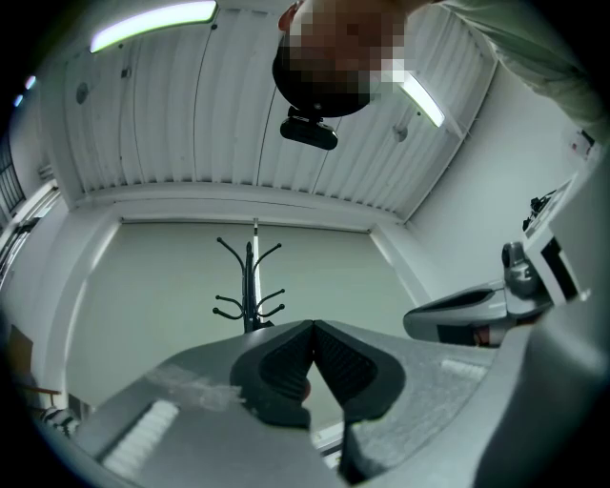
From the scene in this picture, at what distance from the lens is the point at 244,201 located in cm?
149.7

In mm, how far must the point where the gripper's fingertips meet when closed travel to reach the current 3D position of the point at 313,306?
1087

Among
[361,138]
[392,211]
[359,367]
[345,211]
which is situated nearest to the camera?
[359,367]

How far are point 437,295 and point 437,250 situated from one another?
1037 mm

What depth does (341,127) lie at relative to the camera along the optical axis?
1.261 meters

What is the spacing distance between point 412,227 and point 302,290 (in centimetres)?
251.6

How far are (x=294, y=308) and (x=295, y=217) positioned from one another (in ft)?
3.486

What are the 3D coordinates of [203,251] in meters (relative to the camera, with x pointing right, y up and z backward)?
(-0.943, -0.039, -1.147)

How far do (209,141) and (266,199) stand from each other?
2.859 feet

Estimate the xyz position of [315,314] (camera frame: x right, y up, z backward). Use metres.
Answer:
(0.064, -0.530, -1.069)

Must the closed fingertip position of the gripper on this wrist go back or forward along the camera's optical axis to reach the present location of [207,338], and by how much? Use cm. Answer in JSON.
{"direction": "forward", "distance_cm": 61.2}

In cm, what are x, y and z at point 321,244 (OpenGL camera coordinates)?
(17.4, 2.8, -167.4)

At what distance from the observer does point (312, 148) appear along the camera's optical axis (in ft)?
4.578

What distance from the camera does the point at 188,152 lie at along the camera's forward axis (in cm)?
107.2

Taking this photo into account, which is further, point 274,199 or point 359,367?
point 274,199

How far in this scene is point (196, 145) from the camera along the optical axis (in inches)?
41.47

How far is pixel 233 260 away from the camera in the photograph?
3.899ft

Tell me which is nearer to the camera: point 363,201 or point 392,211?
point 363,201

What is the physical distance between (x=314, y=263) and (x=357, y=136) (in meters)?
1.532

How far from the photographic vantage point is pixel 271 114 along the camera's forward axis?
1052 millimetres

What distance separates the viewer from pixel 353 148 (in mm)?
1465

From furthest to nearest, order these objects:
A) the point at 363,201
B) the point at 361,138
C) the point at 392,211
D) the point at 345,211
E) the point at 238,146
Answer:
the point at 392,211, the point at 363,201, the point at 345,211, the point at 361,138, the point at 238,146

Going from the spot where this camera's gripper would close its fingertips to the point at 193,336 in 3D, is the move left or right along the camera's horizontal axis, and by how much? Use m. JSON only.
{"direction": "left", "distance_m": 0.743}

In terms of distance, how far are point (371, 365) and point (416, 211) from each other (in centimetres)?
317.4

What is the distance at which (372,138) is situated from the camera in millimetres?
1397

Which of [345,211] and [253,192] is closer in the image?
[253,192]

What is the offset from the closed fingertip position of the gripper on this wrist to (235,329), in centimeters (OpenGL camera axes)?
(-48.4, -50.2, -72.1)
